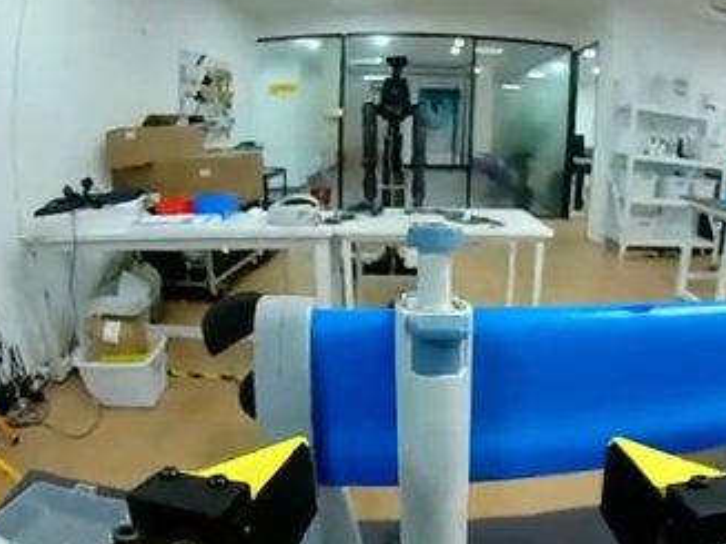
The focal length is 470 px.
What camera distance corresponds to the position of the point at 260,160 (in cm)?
364.6

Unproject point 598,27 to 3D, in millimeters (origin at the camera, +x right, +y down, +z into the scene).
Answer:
(2402, -2670, 4112)

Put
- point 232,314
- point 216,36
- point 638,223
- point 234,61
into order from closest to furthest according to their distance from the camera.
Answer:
point 232,314, point 638,223, point 216,36, point 234,61

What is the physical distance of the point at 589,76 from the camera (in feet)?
15.992

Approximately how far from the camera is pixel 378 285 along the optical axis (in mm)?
3324

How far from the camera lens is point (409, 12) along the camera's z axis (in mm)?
5120

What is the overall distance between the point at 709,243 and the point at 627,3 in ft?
8.524

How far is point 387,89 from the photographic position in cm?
287.6

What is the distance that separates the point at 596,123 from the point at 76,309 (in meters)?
4.868

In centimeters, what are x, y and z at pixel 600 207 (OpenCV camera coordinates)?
(241.9, -67.5, 438.3)

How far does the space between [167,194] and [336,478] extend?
306.4 centimetres

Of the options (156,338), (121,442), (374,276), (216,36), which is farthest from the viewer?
(216,36)

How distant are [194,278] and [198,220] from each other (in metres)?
1.421

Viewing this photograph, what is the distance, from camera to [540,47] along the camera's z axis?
5.075m

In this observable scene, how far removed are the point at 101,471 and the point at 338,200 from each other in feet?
15.728

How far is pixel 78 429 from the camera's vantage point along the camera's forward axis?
5.520ft

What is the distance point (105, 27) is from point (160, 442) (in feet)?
8.606

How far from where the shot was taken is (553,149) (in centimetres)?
543.6

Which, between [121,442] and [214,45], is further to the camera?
[214,45]

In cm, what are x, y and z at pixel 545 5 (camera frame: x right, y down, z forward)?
(187.0, -297.3, 432.0)

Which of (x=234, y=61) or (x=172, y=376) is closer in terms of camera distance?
(x=172, y=376)

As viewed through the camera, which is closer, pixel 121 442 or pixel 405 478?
pixel 405 478

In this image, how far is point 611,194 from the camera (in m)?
4.213
